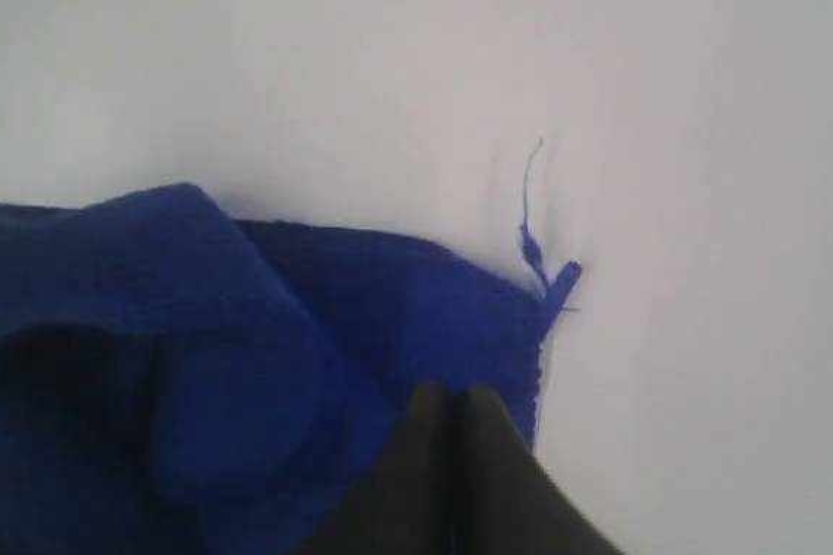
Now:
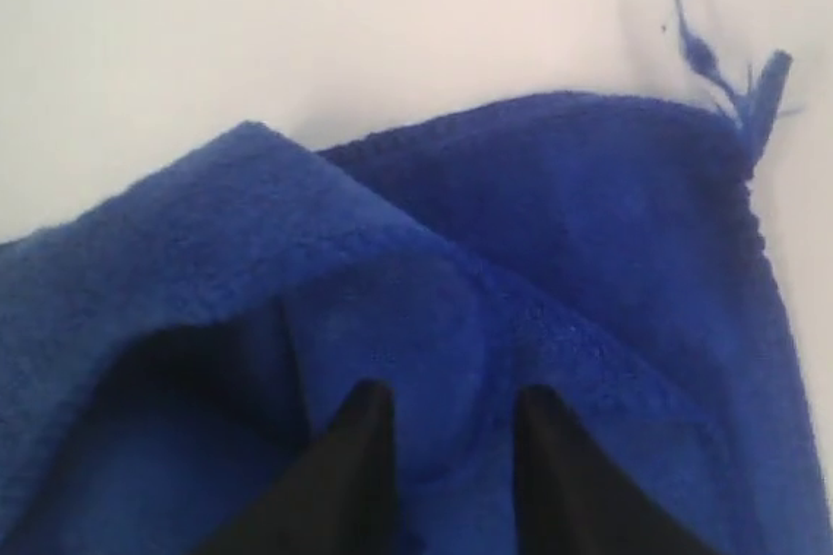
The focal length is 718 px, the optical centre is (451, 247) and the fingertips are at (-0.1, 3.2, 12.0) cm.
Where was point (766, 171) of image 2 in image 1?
[550, 341]
